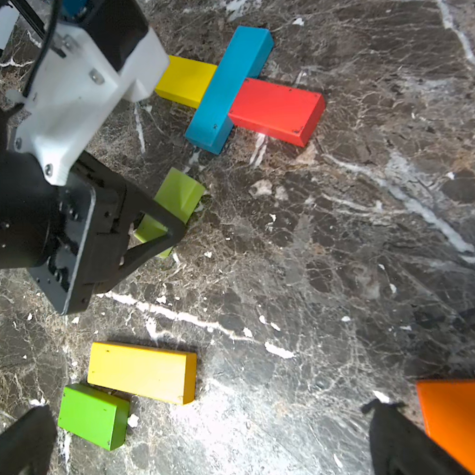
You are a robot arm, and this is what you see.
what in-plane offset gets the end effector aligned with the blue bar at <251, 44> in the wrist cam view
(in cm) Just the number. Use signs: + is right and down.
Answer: (3.2, -10.7)
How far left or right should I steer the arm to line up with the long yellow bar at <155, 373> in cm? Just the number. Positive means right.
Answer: -3.6
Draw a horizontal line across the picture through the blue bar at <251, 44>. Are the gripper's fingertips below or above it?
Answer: below
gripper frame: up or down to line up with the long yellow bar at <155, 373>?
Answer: down
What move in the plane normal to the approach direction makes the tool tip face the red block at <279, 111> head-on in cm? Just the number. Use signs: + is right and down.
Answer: (4.8, -6.7)
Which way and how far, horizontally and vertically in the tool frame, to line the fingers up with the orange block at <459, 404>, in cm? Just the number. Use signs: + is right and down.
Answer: (11.3, 3.5)
